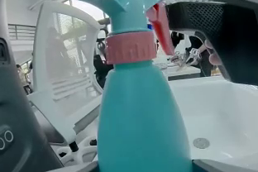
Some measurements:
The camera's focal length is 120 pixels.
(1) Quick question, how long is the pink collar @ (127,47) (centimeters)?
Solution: around 3.5 cm
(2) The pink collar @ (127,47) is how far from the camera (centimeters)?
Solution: About 7.6 cm from the camera.
